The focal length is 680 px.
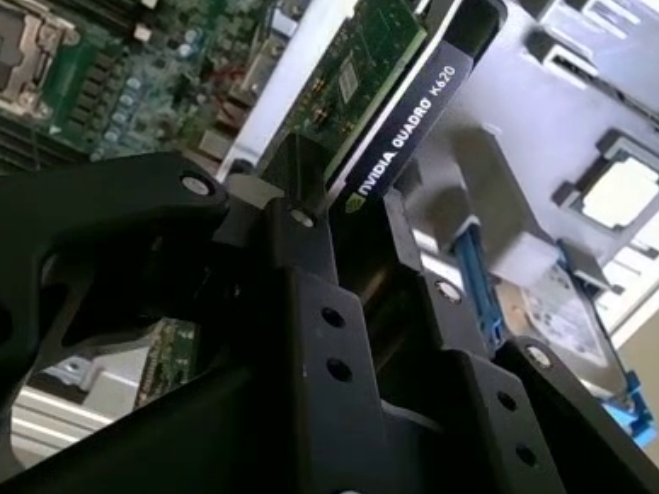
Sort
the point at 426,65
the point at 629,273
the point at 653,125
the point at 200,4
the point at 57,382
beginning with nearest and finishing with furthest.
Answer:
the point at 426,65
the point at 57,382
the point at 200,4
the point at 653,125
the point at 629,273

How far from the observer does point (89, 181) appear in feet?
0.306

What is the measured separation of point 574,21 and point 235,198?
36.4cm

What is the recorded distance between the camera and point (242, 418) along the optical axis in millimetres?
79

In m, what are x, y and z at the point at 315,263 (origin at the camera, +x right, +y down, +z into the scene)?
(-0.002, 0.002, 0.106)

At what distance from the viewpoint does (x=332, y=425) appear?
0.241 feet

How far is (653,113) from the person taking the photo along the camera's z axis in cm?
44.1

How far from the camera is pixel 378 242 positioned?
0.133 metres

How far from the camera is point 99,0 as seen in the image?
1.260ft

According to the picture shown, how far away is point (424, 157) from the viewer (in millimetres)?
466

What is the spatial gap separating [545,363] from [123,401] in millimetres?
296

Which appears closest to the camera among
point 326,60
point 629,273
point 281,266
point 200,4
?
point 281,266

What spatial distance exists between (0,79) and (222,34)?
0.143 metres

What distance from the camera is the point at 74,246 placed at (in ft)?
0.273

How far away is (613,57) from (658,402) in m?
1.690

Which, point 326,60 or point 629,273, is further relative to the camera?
point 629,273

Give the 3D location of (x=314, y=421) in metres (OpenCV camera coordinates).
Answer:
(-0.002, 0.018, 0.072)

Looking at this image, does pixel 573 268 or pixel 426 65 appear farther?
pixel 573 268

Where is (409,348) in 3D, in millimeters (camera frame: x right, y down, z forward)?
(13, 17, 112)

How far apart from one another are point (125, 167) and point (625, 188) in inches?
17.18

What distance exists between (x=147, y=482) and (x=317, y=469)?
0.055ft

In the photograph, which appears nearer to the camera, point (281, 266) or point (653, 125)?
point (281, 266)

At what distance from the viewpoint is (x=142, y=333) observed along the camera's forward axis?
0.102 metres
